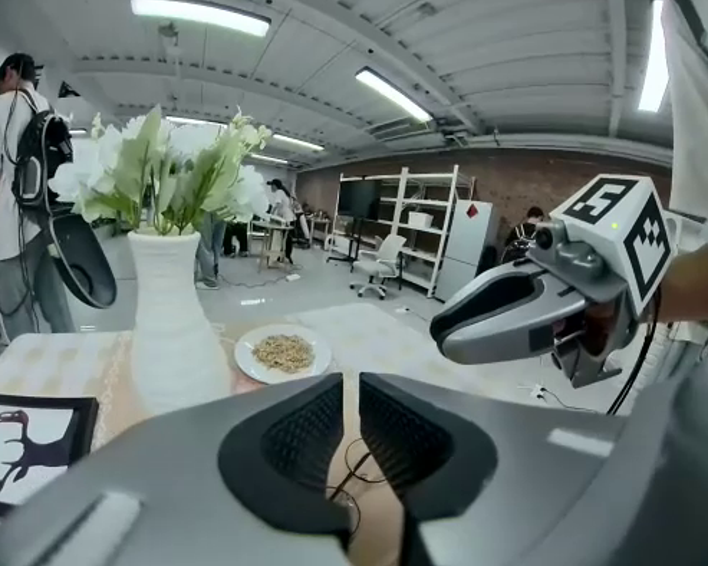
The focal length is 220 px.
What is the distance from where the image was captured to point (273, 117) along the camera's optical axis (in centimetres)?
336.6

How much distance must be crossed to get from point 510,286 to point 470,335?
8.3cm

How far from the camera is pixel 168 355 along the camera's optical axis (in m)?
0.139

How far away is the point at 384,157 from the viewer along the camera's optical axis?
4382 millimetres

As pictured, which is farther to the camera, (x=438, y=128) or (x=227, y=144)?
(x=438, y=128)

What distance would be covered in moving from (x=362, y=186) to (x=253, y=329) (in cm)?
412.0

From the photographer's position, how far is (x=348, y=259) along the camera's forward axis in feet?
14.613

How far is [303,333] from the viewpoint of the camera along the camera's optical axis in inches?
15.26

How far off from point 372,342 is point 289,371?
0.597 ft

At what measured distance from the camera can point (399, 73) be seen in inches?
75.81

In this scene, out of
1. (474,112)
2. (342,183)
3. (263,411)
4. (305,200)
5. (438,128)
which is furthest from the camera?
(305,200)

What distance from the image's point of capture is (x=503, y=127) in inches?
101.10

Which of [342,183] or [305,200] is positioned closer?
[342,183]

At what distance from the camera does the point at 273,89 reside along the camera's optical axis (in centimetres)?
244.5

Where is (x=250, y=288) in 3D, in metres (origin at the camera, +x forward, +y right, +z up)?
(2.521, -1.280, -0.073)

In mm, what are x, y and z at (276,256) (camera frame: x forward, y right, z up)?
(3411, -1278, 432)

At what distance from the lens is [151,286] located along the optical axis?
5.02 inches

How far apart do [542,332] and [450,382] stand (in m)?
0.268

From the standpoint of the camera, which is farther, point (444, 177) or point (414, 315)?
point (444, 177)

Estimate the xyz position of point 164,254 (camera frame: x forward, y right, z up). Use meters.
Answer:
(0.125, -0.137, 0.018)

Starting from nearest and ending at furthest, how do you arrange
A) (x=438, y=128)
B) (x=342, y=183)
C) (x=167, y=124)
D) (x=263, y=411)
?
1. (x=263, y=411)
2. (x=167, y=124)
3. (x=438, y=128)
4. (x=342, y=183)

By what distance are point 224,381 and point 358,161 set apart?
5.592 m

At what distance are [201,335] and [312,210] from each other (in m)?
5.846
